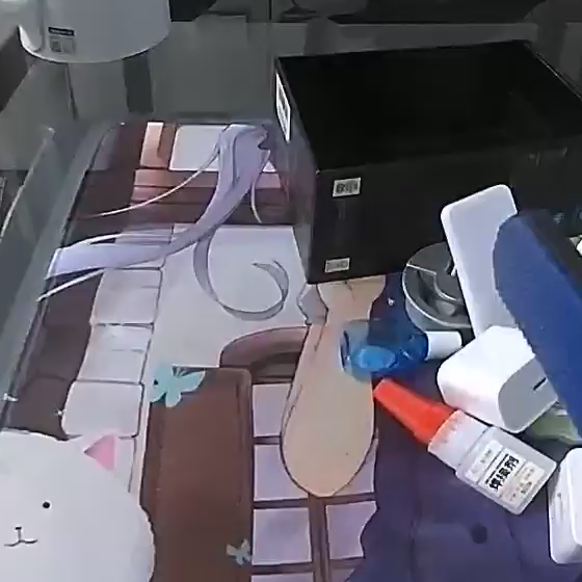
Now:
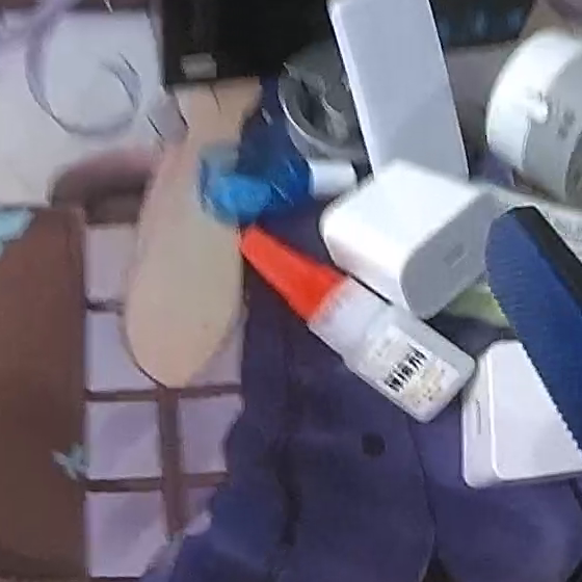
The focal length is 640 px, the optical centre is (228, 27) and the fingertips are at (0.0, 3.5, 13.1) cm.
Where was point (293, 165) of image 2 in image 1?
[413, 335]
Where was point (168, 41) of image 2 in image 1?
[315, 247]
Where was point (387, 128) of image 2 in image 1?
[486, 303]
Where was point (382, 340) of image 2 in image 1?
[485, 451]
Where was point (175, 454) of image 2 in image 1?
[323, 545]
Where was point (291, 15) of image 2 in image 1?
[410, 222]
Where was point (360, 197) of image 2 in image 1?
[464, 351]
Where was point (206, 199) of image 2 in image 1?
[346, 361]
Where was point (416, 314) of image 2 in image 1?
[510, 431]
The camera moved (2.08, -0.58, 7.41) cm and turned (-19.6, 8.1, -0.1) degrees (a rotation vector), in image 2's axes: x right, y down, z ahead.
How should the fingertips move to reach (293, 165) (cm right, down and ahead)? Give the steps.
Match in image 1: (413, 335)
Lens distortion: too large to triangulate
Depth ≈ 22.3 cm
Right of the camera = (x - centre x) · depth / focal length = (293 - 228) · 22.3 / 640 = 2.3 cm
Down from the camera = (y - centre y) · depth / focal length = (165 - 27) · 22.3 / 640 = 4.8 cm
From the fingertips = (right, down, depth) - fingertips = (2.3, 4.8, 22.3) - (0.0, 3.5, 13.1) = (2.3, 1.3, 9.2) cm
Between the fingers? no
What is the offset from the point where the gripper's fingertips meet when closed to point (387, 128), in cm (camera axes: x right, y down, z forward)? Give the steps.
Match in image 1: (486, 303)
Lens distortion: too large to triangulate
Depth ≈ 21.4 cm
Right of the camera ≈ 5.5 cm
Down from the camera ≈ 3.5 cm
From the fingertips = (right, down, depth) - fingertips = (5.5, 3.5, 21.4) - (0.0, 3.5, 13.1) = (5.5, 0.0, 8.3) cm
Between the fingers? no
